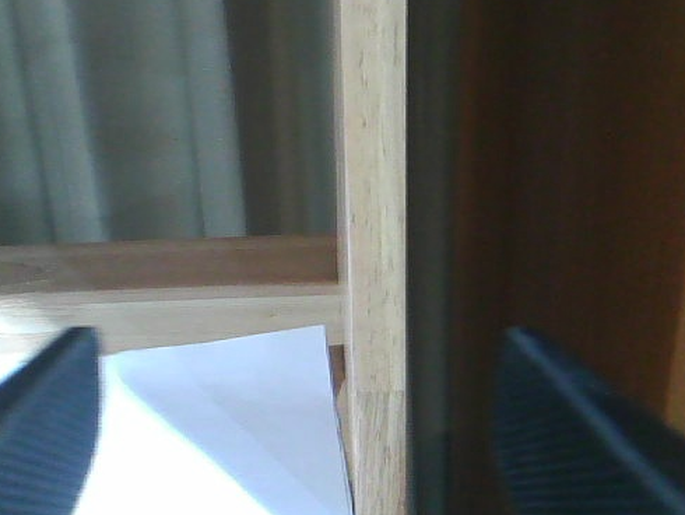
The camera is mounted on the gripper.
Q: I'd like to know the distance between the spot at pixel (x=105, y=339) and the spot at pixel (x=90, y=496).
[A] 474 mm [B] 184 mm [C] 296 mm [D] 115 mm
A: D
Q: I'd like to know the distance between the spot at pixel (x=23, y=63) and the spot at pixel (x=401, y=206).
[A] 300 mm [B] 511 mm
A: B
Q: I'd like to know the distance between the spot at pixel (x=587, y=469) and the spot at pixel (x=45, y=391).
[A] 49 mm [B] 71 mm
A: B
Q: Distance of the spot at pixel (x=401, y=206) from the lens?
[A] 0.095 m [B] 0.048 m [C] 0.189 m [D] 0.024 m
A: C
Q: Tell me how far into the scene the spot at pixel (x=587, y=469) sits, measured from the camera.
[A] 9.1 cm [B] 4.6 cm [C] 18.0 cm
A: A
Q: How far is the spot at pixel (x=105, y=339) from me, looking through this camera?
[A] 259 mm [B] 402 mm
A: B
